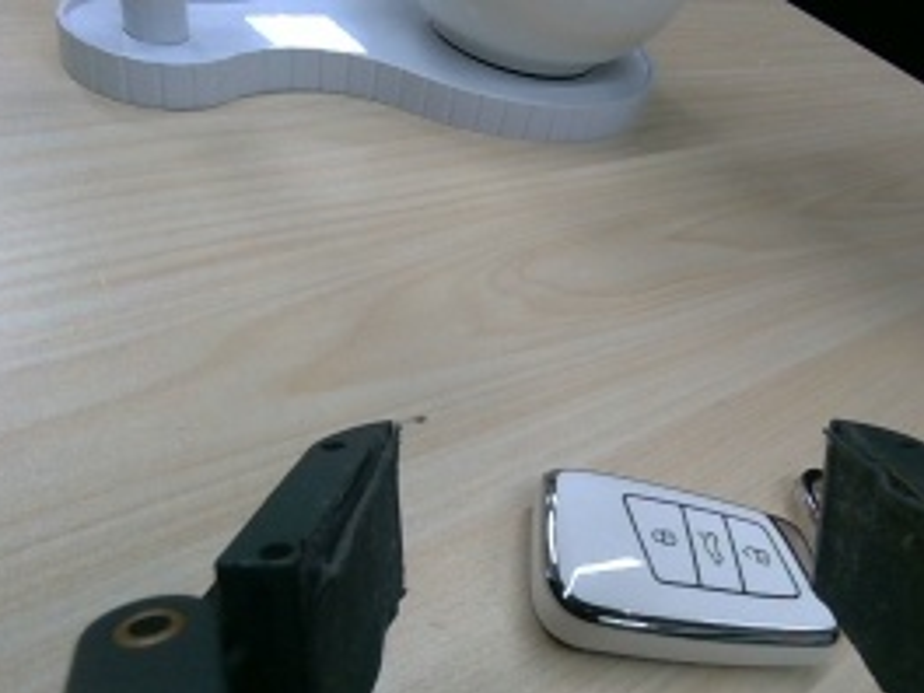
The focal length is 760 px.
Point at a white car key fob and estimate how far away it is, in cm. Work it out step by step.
Position in the image: (670, 568)
Endpoints: (675, 658), (698, 495)
Size in the image = √((698 - 675)² + (658 - 495)²) = 165 px
True size ≈ 3.7 cm
Depth = focal length · true size / size in the image = 760 · 3.7 / 165 = 17.0 cm
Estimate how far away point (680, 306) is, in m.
0.253
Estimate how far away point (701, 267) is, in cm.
27.5
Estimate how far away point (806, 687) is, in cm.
16.6
